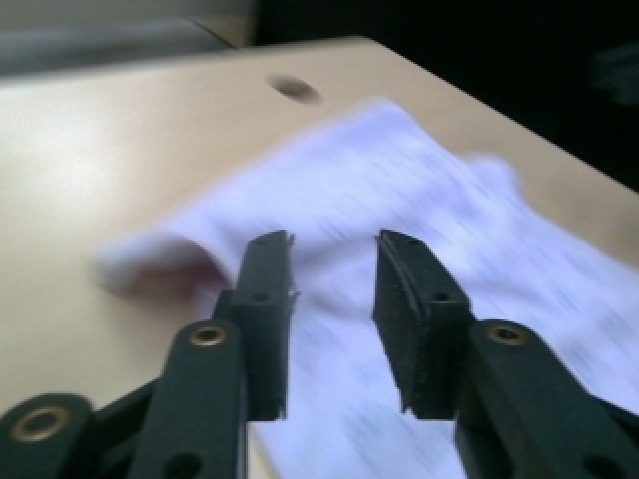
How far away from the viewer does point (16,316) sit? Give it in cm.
20.3

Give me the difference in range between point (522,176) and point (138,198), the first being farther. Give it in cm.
19.0

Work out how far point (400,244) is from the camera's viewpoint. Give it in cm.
9.9

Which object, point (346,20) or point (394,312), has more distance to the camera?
point (346,20)

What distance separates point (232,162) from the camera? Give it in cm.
34.1

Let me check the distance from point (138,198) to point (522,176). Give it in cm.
38.8

